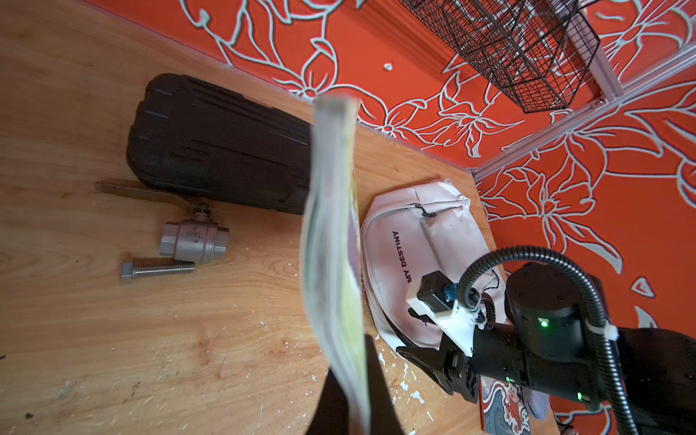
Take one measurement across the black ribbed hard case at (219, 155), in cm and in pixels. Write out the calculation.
Actual size ~ 14.6 cm
Edge pixels: (210, 199), (233, 91)
Size in pixels = sqrt((233 - 210)**2 + (199 - 91)**2) = 110 px
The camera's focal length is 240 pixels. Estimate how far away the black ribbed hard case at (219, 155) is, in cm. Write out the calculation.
Depth = focal length * actual size / size in pixels = 240 * 14.6 / 110 = 31.9 cm
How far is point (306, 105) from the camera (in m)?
0.519
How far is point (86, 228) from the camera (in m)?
0.256
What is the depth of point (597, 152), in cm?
67.2
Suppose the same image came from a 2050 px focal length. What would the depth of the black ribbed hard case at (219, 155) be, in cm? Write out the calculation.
Depth = focal length * actual size / size in pixels = 2050 * 14.6 / 110 = 272.1 cm
